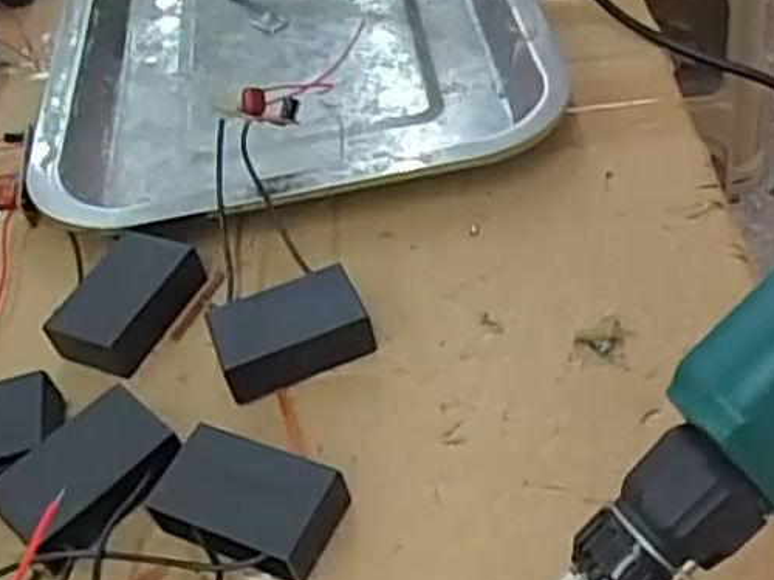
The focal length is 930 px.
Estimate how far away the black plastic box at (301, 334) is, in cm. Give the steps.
Endpoints: (217, 359), (365, 305)
True span ~ 5.1 cm
Span in pixels = sqrt((365 - 217)**2 + (359 - 305)**2) = 158 px
Distance from the camera = focal length * true span / span in pixels = 930 * 5.1 / 158 = 30.0 cm
